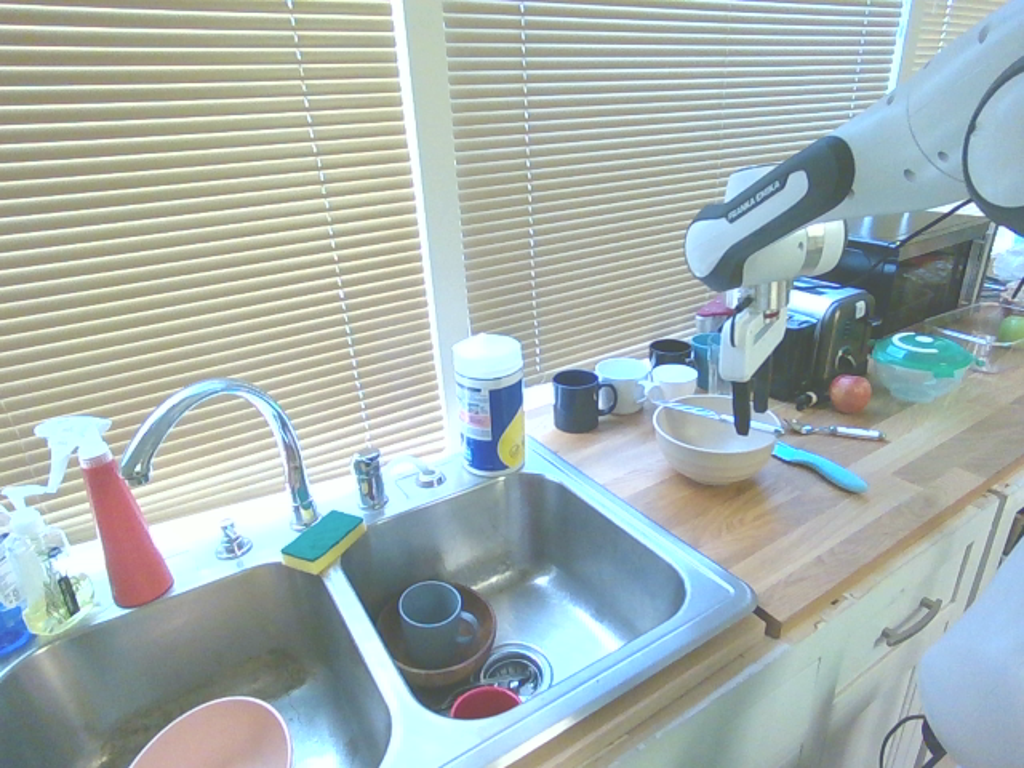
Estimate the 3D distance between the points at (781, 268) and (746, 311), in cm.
11.7
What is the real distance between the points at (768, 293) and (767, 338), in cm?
7.8
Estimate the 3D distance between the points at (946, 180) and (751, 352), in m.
0.343
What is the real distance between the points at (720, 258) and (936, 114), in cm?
24.9
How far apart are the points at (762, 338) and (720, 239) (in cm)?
21.9
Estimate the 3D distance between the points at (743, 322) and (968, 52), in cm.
39.1
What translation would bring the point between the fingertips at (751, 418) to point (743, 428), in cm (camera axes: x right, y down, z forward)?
-2.6, 1.1, -4.0
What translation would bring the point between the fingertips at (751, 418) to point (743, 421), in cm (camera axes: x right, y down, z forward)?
-2.8, 0.2, -4.5
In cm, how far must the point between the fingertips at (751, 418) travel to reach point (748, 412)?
6.4
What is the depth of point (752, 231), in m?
0.622
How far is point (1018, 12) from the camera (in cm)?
39.2
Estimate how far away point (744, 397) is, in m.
0.842
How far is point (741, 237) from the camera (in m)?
0.641
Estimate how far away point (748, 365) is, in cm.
79.4
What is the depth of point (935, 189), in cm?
49.0
